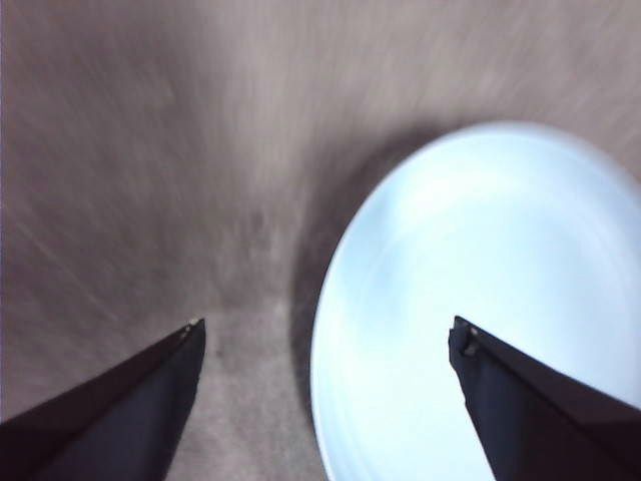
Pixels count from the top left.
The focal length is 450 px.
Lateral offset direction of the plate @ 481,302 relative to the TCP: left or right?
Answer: From what I can see, right.
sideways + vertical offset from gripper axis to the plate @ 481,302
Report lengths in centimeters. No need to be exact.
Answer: Move 7 cm to the right and 3 cm down.
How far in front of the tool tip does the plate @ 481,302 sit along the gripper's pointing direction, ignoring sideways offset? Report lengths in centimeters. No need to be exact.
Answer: About 8 cm.
